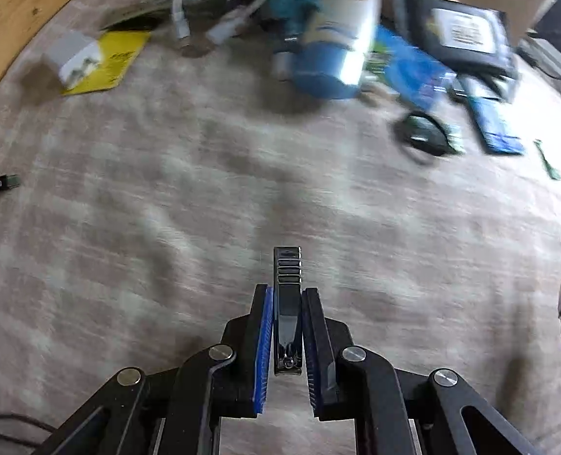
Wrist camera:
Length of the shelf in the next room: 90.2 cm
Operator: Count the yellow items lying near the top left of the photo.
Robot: There is one yellow item near the top left.
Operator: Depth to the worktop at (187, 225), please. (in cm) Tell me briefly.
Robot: 19.1 cm.
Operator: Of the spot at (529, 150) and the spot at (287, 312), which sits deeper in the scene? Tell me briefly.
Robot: Farther: the spot at (529, 150)
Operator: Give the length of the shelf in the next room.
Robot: 90.2 cm
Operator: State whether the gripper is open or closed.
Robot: Slightly open
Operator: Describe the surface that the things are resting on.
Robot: They are resting on a greyish-brown surface with a wood-like grain.
